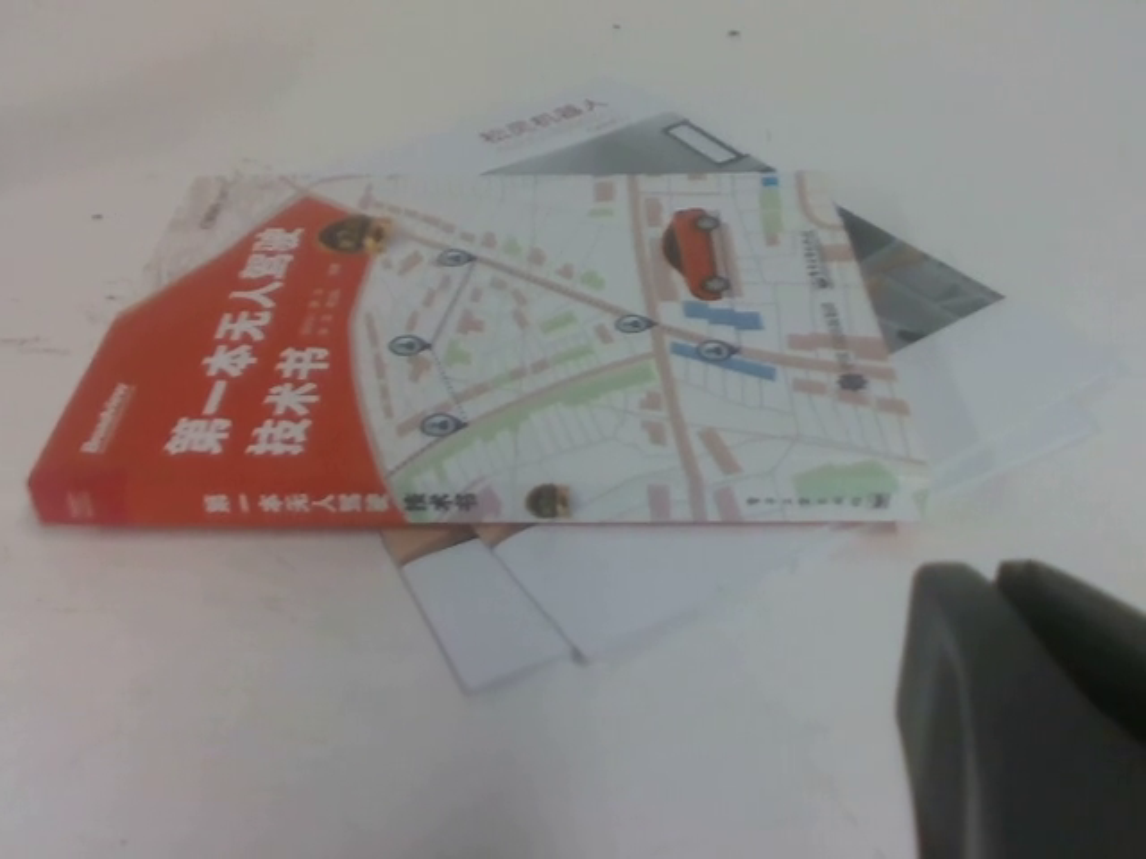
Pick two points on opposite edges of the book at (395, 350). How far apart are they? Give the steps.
Real span ≈ 24.5 cm
Endpoints: (98, 352), (884, 348)
Span in pixels = √((884 - 98)² + (352 - 348)²) = 786 px
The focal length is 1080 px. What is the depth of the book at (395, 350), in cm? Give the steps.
Distance from the camera = focal length · real span / span in pixels = 1080 · 24.5 / 786 = 33.7 cm
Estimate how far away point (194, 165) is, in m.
0.489
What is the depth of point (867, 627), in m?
0.280
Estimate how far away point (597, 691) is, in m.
0.267
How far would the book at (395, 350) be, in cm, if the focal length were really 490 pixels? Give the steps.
Distance from the camera = focal length · real span / span in pixels = 490 · 24.5 / 786 = 15.3 cm
